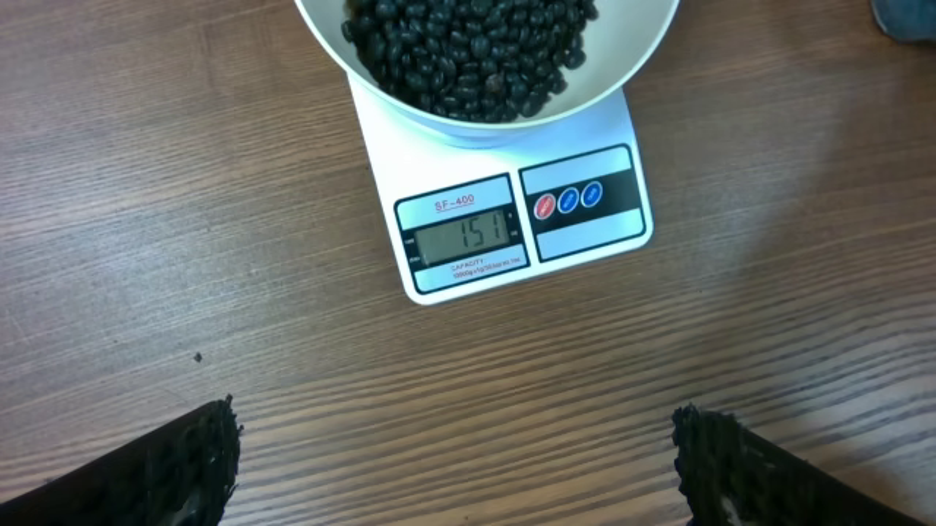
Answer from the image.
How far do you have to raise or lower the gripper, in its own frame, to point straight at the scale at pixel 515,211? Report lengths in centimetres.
The gripper's vertical error to the scale at pixel 515,211, expressed in its own frame, is 2.1 cm down.

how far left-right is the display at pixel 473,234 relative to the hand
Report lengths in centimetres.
Maybe 0.2 cm right.

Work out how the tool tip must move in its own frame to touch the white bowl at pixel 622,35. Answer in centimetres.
Move the gripper 7.2 cm right, 7.1 cm up and 17.5 cm forward.

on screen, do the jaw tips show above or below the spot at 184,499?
In the 2D image, the jaw tips are above the spot at 184,499.

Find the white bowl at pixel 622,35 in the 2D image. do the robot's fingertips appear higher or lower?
The robot's fingertips are lower in the 2D image.

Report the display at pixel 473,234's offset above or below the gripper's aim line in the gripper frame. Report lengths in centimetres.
The up/down move of the end effector in its own frame that lines it up with the display at pixel 473,234 is 3.2 cm down.

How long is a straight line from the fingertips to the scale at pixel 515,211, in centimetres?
approx 19.0 cm

